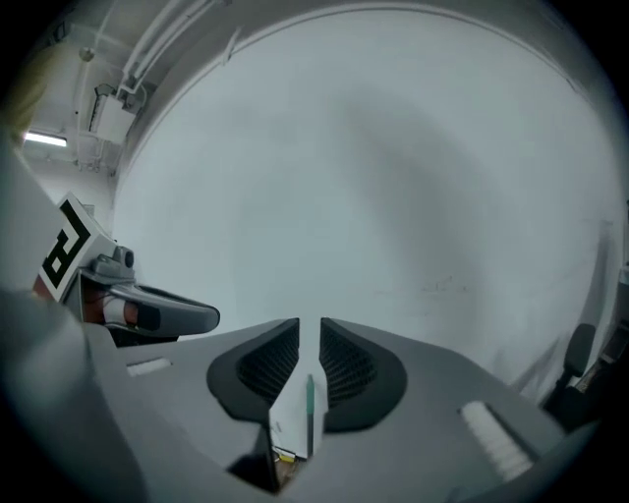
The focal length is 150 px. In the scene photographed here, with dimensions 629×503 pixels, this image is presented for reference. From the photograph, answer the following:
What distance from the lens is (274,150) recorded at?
30.6 centimetres

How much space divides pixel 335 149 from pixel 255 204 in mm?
214

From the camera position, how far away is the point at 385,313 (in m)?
0.26

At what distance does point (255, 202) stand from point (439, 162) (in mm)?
402

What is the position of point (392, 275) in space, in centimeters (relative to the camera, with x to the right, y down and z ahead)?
(14.5, 4.8, 25.3)

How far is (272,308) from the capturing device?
1.062 ft

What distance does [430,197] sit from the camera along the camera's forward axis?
0.23 meters

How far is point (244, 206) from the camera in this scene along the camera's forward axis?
1.095 ft

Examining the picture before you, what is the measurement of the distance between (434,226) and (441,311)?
0.549 ft

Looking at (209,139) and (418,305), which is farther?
(209,139)

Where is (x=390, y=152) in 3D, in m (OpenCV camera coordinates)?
(0.148, -0.188, 0.239)

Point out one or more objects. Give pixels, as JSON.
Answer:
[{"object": "green handle", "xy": [309, 397]}]

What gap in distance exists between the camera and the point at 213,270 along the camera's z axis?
0.37 metres

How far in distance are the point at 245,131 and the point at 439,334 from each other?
687 millimetres

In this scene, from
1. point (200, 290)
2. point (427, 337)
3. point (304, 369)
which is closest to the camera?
point (427, 337)

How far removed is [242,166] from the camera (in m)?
0.33

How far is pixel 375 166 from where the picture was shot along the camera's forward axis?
0.819ft
